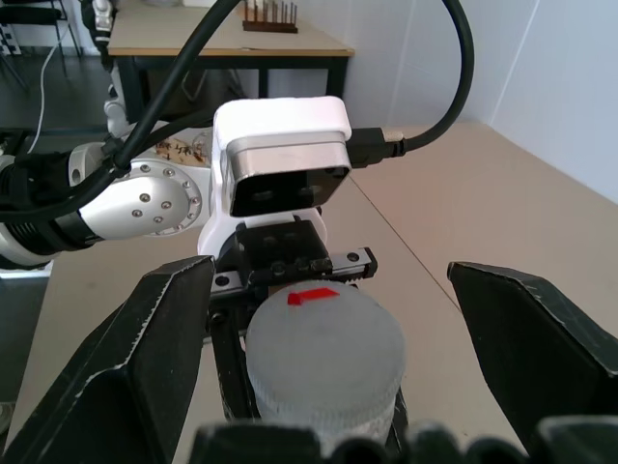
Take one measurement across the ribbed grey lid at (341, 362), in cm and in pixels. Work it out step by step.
Actual span: about 4.5 cm
Edge pixels: (246, 337), (402, 378)
Apparent span = sqrt((402 - 246)^2 + (378 - 337)^2) = 161 px
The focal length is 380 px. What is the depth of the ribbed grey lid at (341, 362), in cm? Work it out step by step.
Distance from the camera = focal length * actual span / apparent span = 380 * 4.5 / 161 = 10.6 cm
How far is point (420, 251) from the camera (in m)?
0.46
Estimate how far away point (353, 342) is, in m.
0.11
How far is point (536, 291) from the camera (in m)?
0.07
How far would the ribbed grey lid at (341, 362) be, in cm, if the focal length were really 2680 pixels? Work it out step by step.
Distance from the camera = focal length * actual span / apparent span = 2680 * 4.5 / 161 = 74.9 cm
